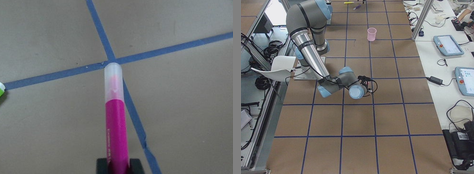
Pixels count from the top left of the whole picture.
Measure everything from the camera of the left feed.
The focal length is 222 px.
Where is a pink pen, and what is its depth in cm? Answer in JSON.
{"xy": [115, 137], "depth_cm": 15.4}
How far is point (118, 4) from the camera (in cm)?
33.8
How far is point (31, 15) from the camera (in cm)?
31.5
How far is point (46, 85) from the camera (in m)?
0.269
